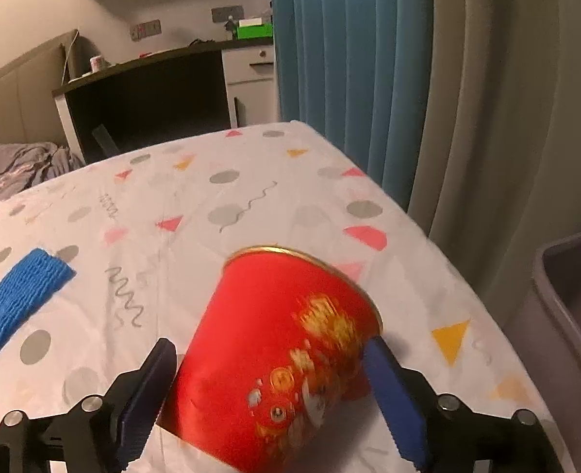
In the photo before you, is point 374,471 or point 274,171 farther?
point 274,171

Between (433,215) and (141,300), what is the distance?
373 mm

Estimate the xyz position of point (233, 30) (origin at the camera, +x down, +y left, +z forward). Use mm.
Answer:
(-1131, 283, 1333)

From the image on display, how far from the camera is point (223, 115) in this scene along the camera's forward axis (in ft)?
3.90

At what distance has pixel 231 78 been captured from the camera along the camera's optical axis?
3.486 feet

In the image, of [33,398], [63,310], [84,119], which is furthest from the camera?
[84,119]

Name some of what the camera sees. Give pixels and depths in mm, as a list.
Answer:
- patterned counter [261, 183]: 297 mm

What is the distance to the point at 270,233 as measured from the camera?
0.754ft

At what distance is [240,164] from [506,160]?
0.32 metres

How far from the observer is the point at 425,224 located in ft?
1.35

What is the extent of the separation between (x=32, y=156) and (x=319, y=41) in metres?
1.23

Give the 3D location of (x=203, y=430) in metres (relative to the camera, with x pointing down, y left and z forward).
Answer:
(0.057, 0.025, 0.072)

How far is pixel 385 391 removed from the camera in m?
0.08

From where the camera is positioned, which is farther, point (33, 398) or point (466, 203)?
point (466, 203)

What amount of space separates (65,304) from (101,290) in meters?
0.03

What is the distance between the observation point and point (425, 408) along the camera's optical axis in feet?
0.21

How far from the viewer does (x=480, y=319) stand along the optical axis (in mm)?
156

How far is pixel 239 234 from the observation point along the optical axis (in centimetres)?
23.1
